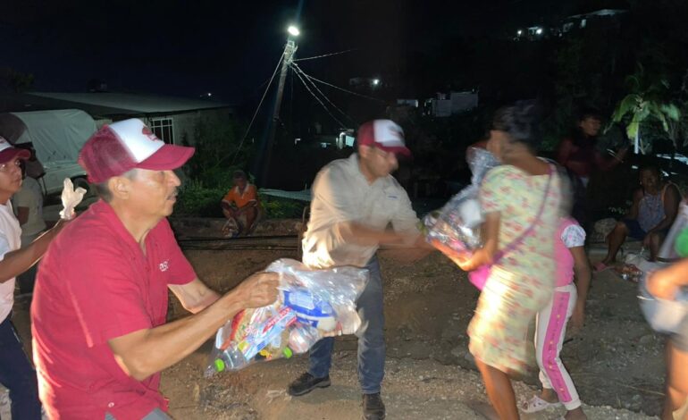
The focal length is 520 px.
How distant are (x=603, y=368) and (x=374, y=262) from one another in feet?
7.82

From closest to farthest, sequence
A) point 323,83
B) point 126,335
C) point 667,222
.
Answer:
point 126,335 → point 667,222 → point 323,83

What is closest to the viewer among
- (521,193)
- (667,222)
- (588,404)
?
(521,193)

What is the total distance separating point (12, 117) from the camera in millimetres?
7258

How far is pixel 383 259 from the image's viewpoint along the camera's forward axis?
294 inches

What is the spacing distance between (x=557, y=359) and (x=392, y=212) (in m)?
1.43

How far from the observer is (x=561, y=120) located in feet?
87.1

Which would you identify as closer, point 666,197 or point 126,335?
point 126,335

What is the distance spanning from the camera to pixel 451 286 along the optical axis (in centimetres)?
639

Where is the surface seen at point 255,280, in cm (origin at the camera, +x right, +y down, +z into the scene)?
(-32, 25, 187)

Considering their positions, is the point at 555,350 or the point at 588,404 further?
the point at 588,404

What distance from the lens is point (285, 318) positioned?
2.23 m

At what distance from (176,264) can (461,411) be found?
238 centimetres

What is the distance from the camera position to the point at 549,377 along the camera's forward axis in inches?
133

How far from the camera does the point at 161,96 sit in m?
23.8

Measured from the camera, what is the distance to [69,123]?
12.9 metres

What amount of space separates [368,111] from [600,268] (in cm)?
2642

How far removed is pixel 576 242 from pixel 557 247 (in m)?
0.41

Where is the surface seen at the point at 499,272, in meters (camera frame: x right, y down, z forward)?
(0.86, 0.34, 2.87)

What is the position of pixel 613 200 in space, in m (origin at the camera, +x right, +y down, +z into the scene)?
(7.35, -0.26, 14.25)

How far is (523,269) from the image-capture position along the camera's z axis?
2803mm

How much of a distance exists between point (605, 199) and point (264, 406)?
1289cm

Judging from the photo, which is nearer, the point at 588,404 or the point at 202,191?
the point at 588,404
